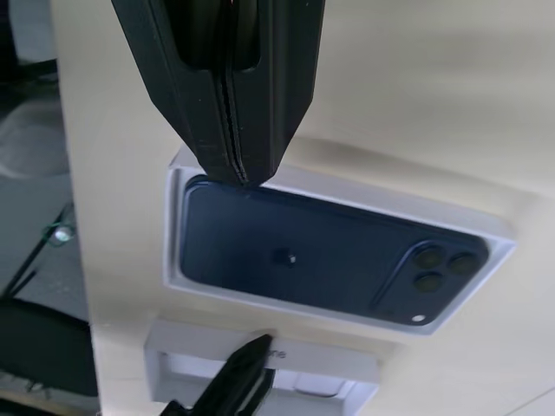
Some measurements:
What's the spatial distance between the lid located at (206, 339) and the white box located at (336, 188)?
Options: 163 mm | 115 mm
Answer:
163 mm
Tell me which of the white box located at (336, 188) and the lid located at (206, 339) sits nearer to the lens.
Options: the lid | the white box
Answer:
the white box
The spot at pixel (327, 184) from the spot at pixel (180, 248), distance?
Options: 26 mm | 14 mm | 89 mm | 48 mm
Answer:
89 mm
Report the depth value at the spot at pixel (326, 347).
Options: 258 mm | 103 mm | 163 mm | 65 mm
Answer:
258 mm
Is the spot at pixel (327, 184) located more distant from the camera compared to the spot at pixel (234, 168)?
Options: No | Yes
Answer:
Yes
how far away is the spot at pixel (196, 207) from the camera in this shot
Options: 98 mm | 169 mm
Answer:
169 mm
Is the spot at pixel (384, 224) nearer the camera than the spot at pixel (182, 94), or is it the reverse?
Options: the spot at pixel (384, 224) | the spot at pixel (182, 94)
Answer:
the spot at pixel (182, 94)
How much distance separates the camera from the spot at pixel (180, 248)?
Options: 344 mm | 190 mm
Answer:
190 mm
